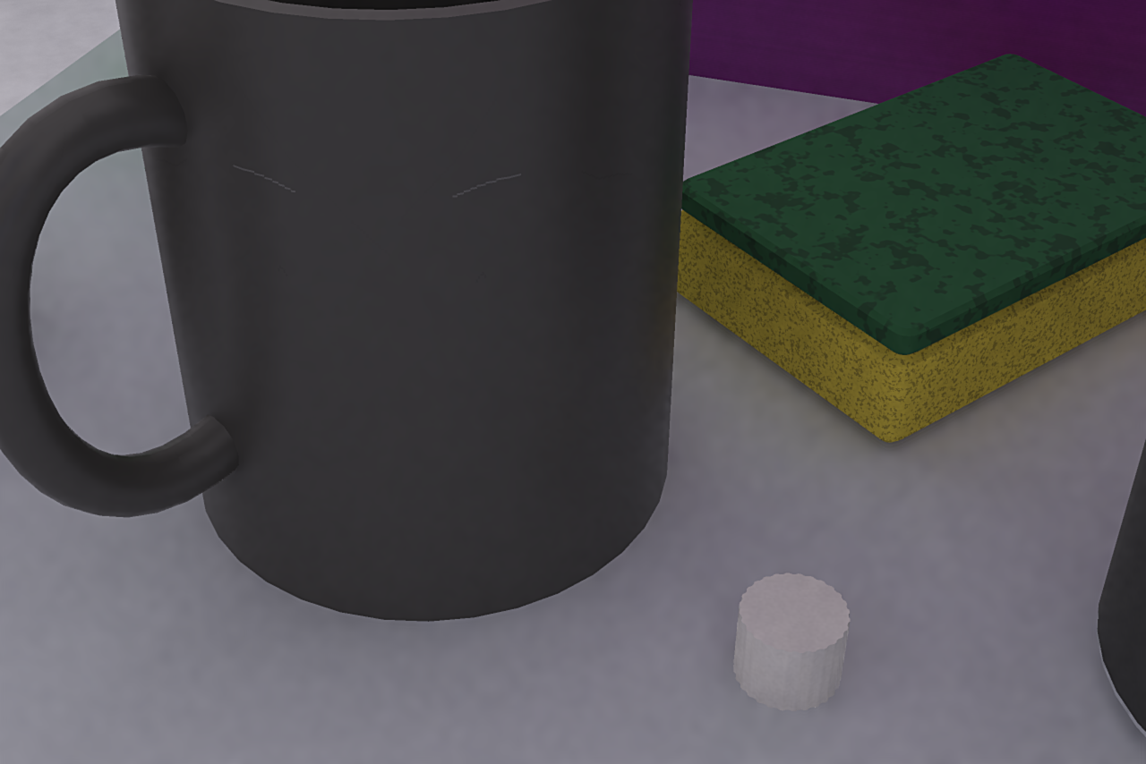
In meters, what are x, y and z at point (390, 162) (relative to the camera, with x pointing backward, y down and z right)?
(-0.222, -0.030, -0.025)

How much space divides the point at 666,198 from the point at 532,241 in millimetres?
30

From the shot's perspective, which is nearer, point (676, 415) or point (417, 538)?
point (417, 538)

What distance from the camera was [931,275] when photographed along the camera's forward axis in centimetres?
30.9

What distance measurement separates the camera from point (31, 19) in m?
2.052

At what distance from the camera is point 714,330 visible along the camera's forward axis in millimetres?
342

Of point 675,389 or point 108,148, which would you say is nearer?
point 108,148

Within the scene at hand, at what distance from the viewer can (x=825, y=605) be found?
0.855 feet

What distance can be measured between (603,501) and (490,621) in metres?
0.028

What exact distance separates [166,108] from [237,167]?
1.3cm

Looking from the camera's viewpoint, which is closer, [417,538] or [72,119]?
[72,119]

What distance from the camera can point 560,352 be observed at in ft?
0.819

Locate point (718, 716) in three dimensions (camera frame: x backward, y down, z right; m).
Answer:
(-0.260, 0.053, 0.023)

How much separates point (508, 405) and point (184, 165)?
60 mm

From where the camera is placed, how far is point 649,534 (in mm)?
293

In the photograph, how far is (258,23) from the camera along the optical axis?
212 millimetres

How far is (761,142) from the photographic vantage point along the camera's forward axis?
0.404 metres
